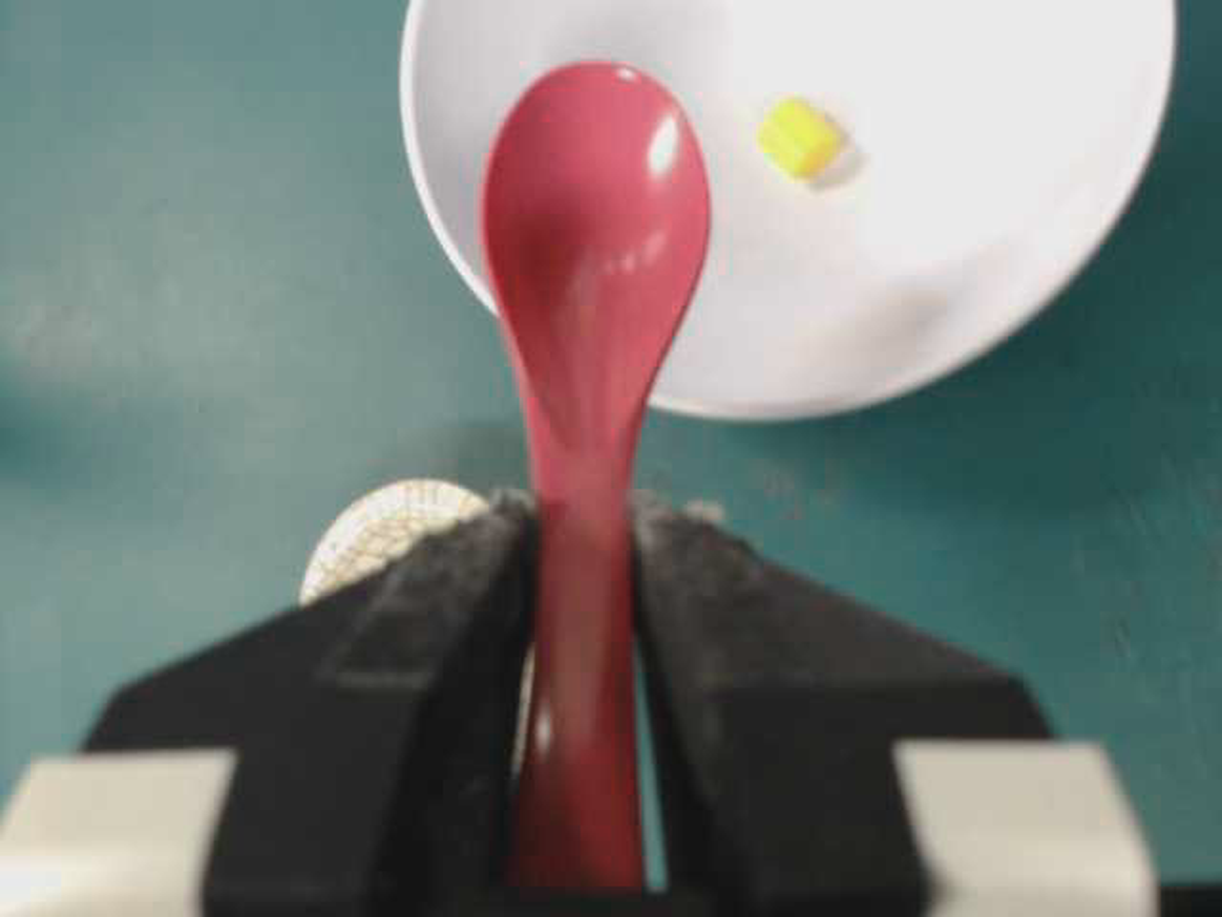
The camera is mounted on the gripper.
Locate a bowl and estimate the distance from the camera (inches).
[991, 249], 10.2 inches
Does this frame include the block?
Yes
